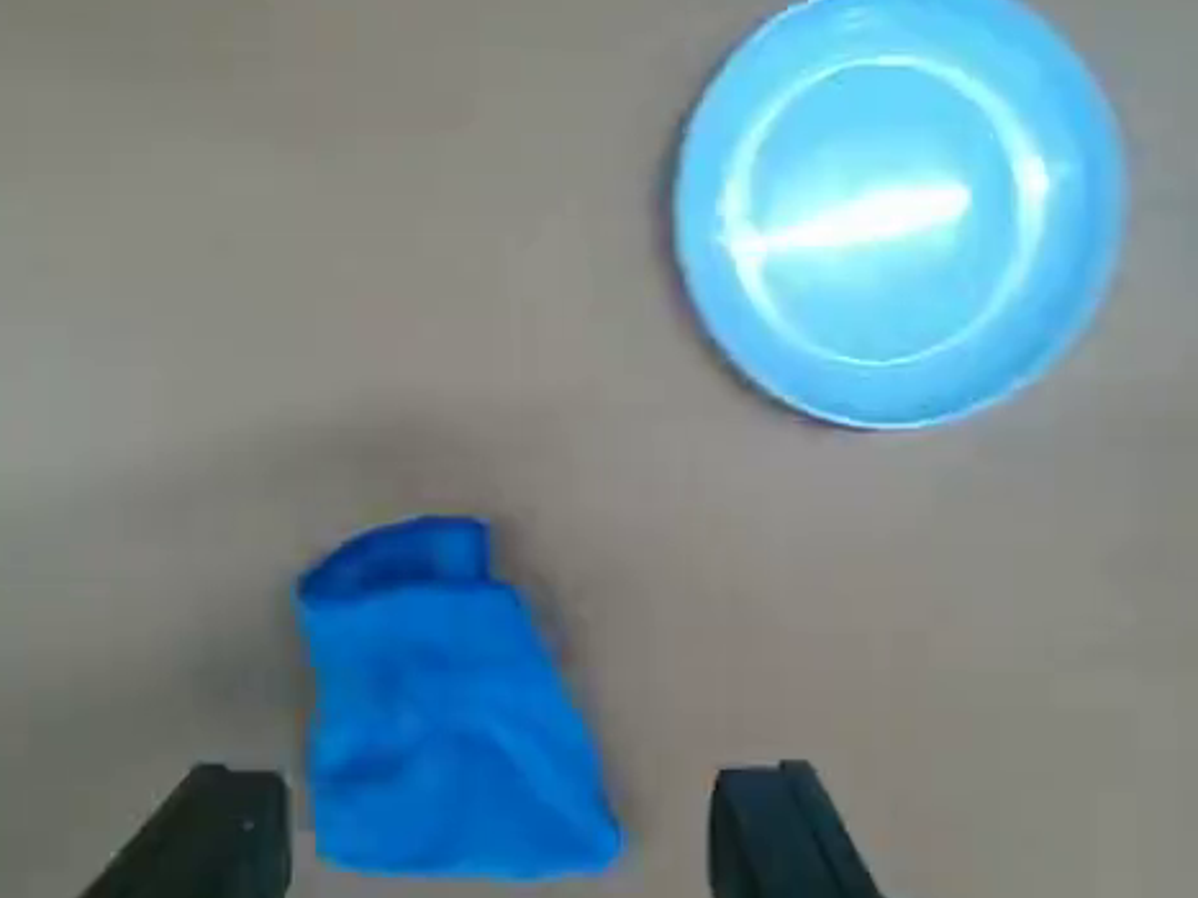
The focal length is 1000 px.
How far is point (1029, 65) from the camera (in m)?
0.442
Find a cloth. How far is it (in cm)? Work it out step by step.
Pixel: (445, 717)
Endpoints: (436, 516), (472, 875)
Span in pixels = sqrt((472 - 436)**2 + (875 - 516)**2) = 361 px
Real span ~ 17.0 cm
Distance = focal length * real span / span in pixels = 1000 * 17.0 / 361 = 47.1 cm
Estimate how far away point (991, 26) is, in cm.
43.7
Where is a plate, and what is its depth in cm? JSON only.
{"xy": [896, 196], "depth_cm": 45.7}
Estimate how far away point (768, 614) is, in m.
0.487
